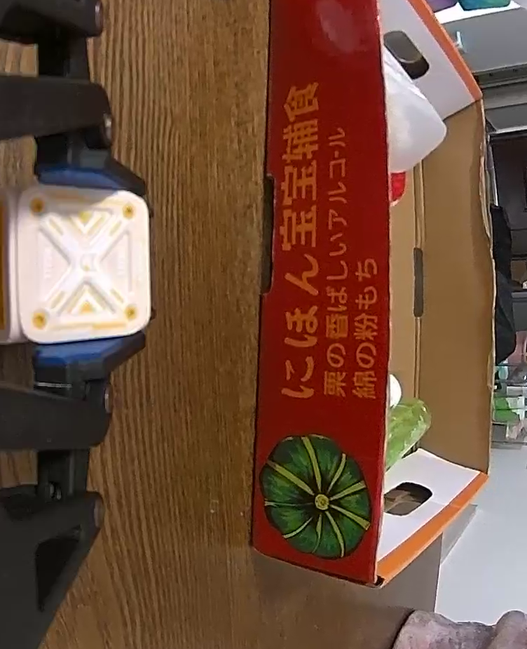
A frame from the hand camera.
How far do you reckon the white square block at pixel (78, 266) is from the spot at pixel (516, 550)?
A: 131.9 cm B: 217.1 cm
A
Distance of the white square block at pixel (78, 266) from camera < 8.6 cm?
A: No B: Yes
A
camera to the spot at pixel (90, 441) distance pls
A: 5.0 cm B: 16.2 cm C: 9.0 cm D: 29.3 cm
C
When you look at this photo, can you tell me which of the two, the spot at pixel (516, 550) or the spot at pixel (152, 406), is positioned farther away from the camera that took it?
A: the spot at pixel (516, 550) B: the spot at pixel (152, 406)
A
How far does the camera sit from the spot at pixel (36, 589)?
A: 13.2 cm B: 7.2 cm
B
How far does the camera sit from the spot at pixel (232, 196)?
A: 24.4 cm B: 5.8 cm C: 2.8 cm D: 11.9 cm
A
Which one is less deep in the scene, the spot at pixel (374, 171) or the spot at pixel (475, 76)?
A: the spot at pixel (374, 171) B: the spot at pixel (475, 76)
A
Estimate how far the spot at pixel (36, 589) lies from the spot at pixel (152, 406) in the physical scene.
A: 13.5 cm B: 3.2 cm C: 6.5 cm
A
